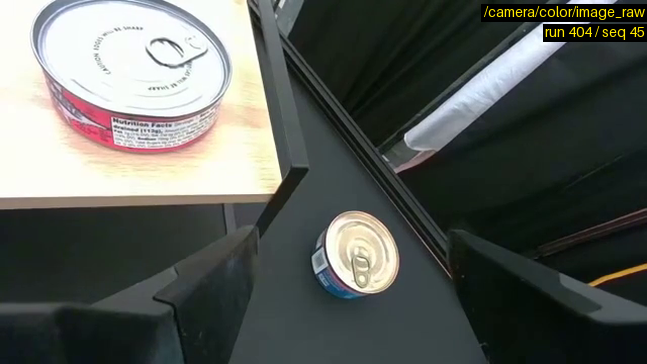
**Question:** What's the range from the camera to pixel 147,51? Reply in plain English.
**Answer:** It's about 0.166 m away.

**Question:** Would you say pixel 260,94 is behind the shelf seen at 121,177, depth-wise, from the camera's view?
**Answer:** yes

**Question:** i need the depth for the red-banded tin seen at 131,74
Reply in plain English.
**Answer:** Approximately 0.156 m.

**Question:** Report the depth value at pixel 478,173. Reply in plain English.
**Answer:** I'd say 1.235 m.

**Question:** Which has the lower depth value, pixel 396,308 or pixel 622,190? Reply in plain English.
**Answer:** Pixel 396,308, by the look of it.

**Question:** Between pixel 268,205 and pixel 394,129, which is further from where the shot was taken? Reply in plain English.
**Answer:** Pixel 394,129 is the farther one.

